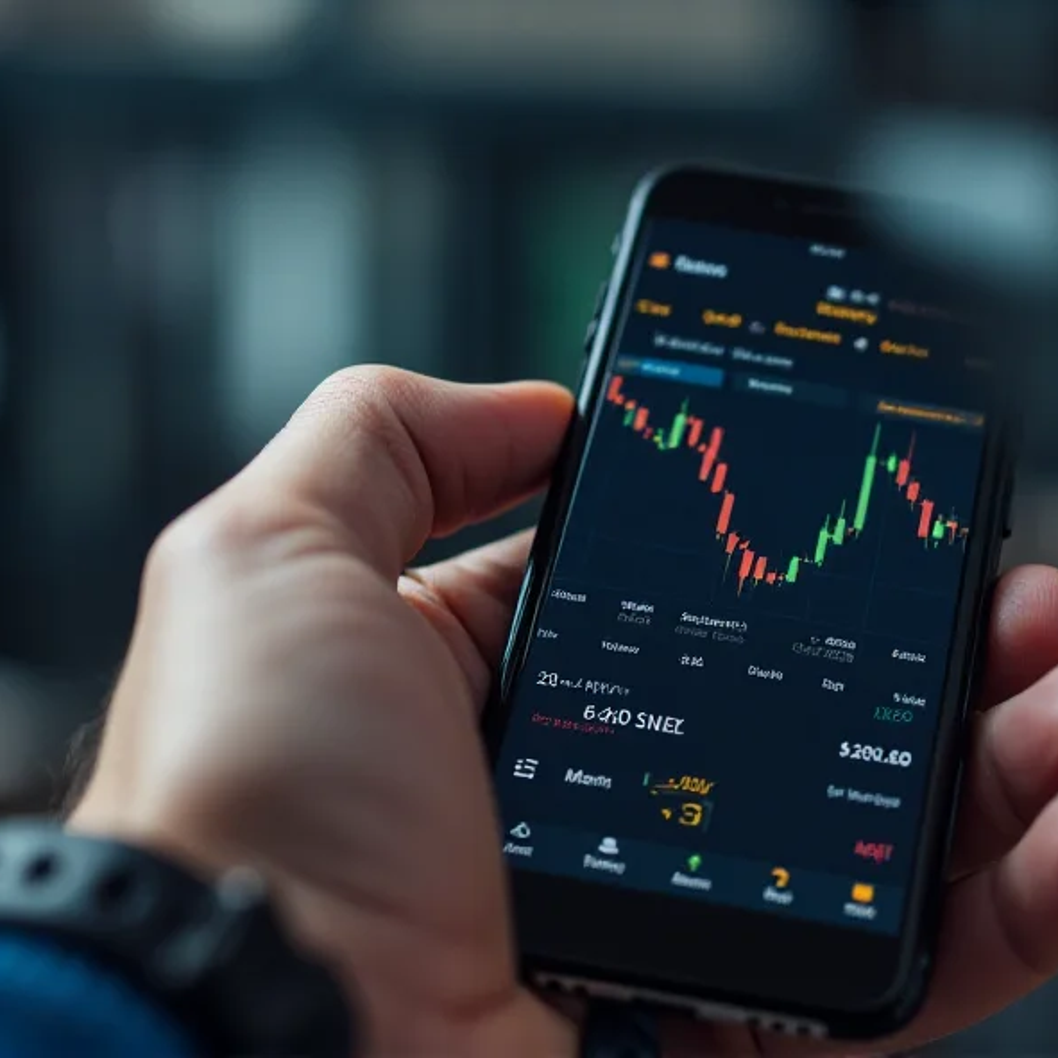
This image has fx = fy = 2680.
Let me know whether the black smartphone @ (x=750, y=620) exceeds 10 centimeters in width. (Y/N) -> N
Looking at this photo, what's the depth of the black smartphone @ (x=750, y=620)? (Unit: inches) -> 16.9 inches
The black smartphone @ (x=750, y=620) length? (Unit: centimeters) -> 13.4 centimeters
